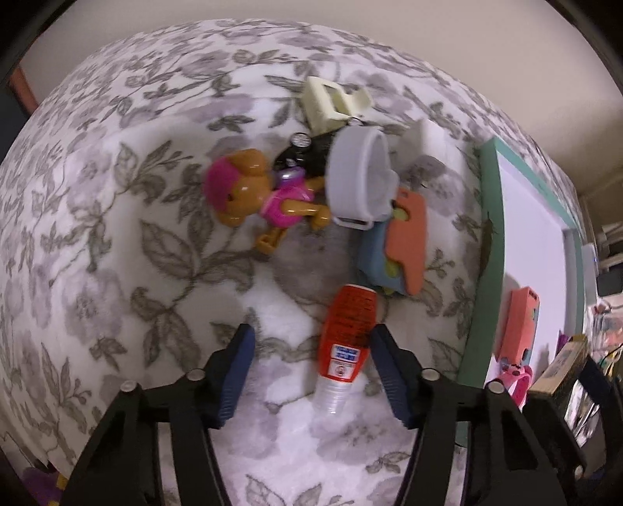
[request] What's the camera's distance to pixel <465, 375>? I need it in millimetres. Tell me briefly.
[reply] The estimated depth of pixel <465, 375> from the camera is 121 millimetres.
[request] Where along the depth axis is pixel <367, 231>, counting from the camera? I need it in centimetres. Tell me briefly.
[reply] From the viewpoint of this photo, pixel <367, 231> is 12.4 centimetres away.
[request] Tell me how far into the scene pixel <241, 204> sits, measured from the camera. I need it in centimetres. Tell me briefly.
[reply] Pixel <241, 204> lies at roughly 10.7 centimetres from the camera.
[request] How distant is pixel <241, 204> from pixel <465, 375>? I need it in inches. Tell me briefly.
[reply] The 3D distance between pixel <465, 375> and pixel <241, 204> comes to 6.6 inches.
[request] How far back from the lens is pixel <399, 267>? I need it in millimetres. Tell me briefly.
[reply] The distance between the lens and pixel <399, 267> is 117 millimetres.
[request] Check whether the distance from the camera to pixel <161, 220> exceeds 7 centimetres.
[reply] yep
